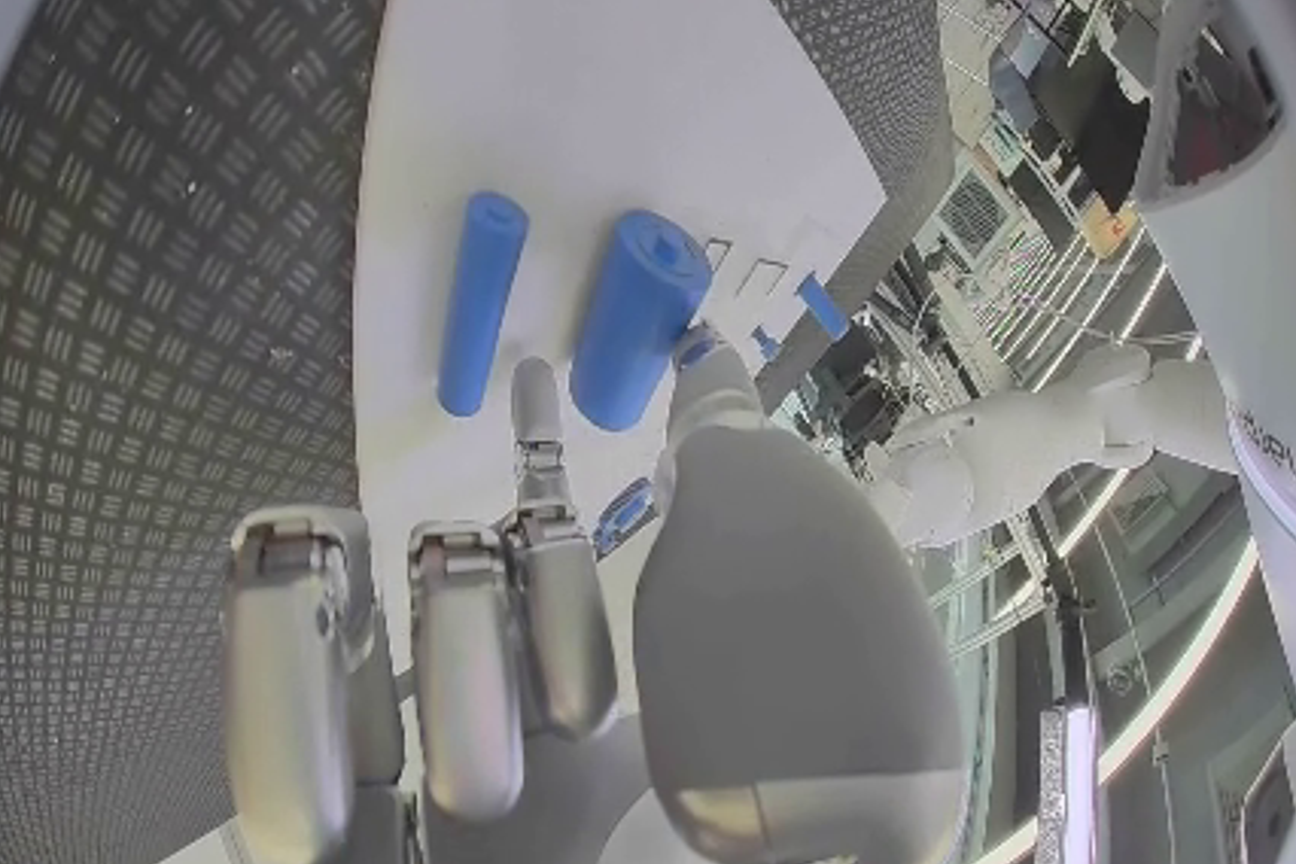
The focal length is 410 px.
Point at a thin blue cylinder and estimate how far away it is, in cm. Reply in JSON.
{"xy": [485, 299], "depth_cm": 8.9}
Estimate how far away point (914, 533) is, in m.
0.360
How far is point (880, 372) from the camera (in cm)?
152.1
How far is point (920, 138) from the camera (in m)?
0.244
